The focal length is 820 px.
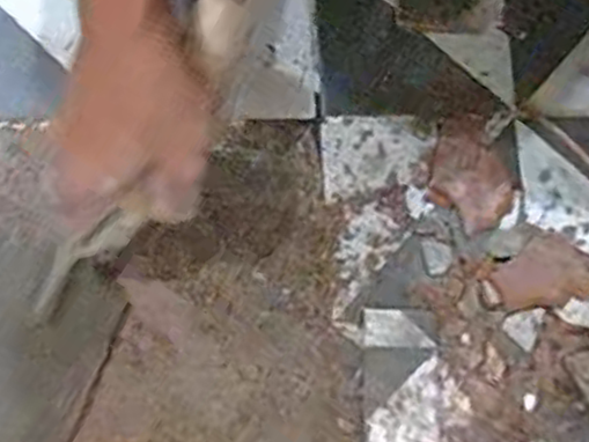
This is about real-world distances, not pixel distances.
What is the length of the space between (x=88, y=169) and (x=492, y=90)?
10.86 inches

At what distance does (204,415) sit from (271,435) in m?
0.042

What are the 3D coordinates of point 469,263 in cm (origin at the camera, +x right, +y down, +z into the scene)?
(10.3, 2.4, 51.0)

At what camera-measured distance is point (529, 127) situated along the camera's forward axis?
0.536m

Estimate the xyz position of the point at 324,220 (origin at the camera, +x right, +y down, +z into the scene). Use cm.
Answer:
(1.7, -0.2, 51.6)

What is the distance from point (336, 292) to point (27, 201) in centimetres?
19.9

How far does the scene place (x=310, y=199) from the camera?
1.698 ft

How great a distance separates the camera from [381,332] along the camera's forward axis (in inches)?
19.72

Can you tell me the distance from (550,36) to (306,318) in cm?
24.3

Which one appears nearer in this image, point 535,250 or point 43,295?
point 43,295

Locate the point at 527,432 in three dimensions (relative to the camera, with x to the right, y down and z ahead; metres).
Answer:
(0.128, 0.117, 0.486)

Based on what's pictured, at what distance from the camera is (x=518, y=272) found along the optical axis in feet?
1.660

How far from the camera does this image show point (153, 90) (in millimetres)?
376

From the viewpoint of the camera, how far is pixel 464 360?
0.506 metres

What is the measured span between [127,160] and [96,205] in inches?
1.30

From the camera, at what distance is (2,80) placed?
500 millimetres

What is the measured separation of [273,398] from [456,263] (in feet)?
0.451

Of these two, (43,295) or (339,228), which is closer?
(43,295)

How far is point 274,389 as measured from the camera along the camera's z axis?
0.501 m

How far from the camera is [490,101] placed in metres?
0.533
